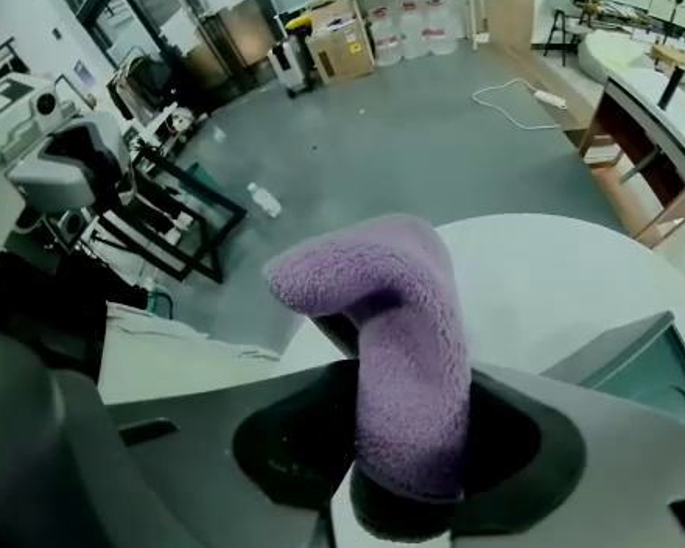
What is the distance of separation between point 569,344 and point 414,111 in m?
1.645

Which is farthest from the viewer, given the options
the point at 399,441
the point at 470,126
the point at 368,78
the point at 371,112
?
the point at 368,78

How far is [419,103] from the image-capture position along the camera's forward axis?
4.275ft

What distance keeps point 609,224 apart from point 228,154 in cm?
287.5

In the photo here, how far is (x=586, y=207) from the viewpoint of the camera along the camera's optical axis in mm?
629

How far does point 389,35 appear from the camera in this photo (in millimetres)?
1523

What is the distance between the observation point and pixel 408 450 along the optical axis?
0.067 meters

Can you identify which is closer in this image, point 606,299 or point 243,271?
point 606,299

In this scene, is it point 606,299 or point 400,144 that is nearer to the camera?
point 606,299

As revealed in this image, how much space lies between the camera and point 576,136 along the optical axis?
84.9cm

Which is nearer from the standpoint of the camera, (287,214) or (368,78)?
(287,214)

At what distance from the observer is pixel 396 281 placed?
75mm

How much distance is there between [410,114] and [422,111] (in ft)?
0.284

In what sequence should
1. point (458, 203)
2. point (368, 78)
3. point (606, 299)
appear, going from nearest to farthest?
point (606, 299) → point (458, 203) → point (368, 78)

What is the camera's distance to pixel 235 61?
2.507 metres

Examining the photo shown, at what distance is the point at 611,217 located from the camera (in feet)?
1.836

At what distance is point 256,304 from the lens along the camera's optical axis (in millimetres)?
1214

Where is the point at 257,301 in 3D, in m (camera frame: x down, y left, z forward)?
(0.139, 0.428, 1.217)

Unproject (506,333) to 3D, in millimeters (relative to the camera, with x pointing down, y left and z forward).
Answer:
(54, -133, 163)

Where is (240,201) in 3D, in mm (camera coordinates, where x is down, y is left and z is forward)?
(-491, 740, 1642)

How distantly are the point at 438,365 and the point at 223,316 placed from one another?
1.414 meters

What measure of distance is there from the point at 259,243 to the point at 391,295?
55.01 inches

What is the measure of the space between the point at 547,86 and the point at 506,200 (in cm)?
141.7
